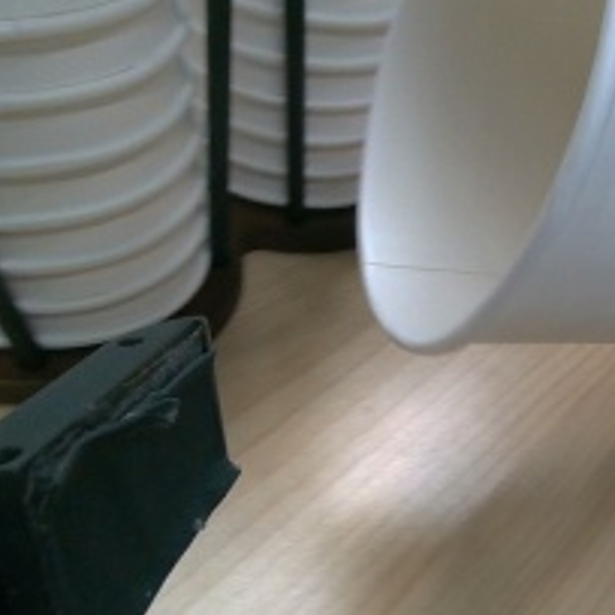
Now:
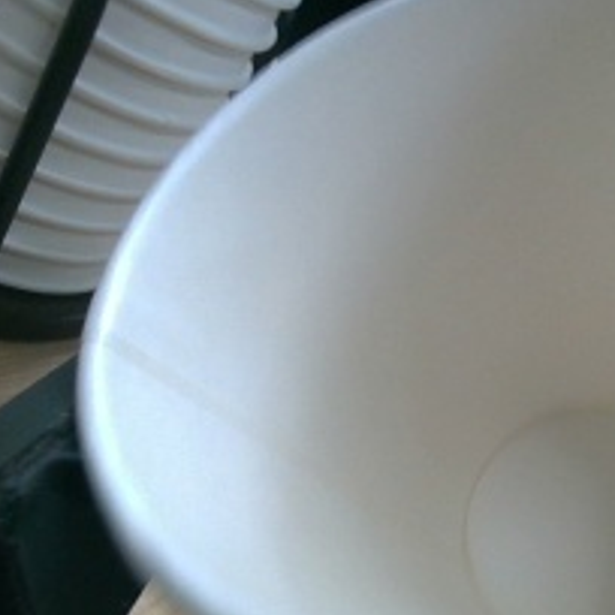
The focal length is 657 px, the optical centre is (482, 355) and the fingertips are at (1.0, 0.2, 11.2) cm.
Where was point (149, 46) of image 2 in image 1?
out of view
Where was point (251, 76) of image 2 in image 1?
out of view
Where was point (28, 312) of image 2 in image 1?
[342, 224]
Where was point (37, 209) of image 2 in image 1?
[318, 138]
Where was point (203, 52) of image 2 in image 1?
out of view
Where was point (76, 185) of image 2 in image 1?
[337, 106]
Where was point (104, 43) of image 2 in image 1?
out of view
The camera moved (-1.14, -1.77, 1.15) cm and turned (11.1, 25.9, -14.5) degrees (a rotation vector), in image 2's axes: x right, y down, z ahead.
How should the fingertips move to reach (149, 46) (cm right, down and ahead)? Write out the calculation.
Match in image 1: out of view, so can't triangulate
Estimated depth ≈ 16.8 cm
Right of the camera = (x - centre x) * depth / focal length = (149 - 482) * 16.8 / 657 = -8.5 cm
Down from the camera = (y - centre y) * depth / focal length = (46 - 355) * 16.8 / 657 = -7.9 cm
Offset = (right, down, depth) - fingertips = (-8.5, -7.9, 16.8) - (1.0, 0.2, 11.2) = (-9.5, -8.1, 5.6) cm
Would closing now pinch that exact spot? no
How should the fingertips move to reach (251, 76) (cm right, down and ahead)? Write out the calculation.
Match in image 1: out of view, so can't triangulate
Estimated depth ≈ 20.4 cm
Right of the camera = (x - centre x) * depth / focal length = (251 - 482) * 20.4 / 657 = -7.2 cm
Down from the camera = (y - centre y) * depth / focal length = (76 - 355) * 20.4 / 657 = -8.7 cm
Offset = (right, down, depth) - fingertips = (-7.2, -8.7, 20.4) - (1.0, 0.2, 11.2) = (-8.2, -8.9, 9.2) cm
Would closing now pinch that exact spot? no
